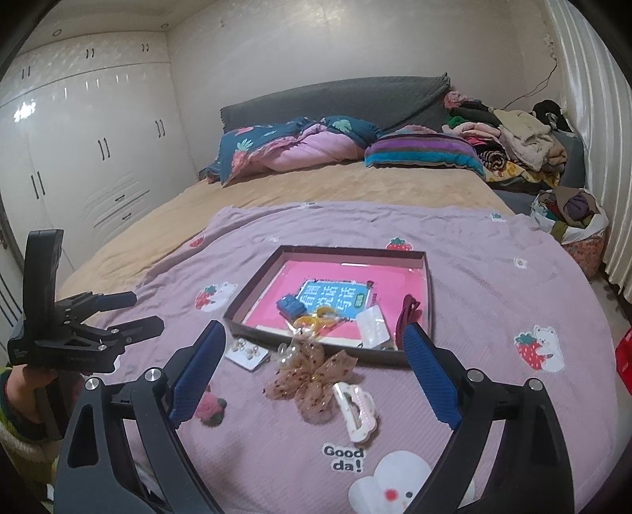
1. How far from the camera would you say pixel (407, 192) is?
804 millimetres.
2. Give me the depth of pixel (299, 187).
About 1055 millimetres from the camera.
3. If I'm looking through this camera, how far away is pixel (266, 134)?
I'd estimate 1316 millimetres.
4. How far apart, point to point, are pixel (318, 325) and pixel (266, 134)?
Roughly 1322 millimetres.
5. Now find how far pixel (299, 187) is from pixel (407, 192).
The distance is about 481 millimetres.
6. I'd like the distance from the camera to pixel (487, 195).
The camera is 700 millimetres from pixel (487, 195).
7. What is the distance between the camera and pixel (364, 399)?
Estimated at 230 millimetres.
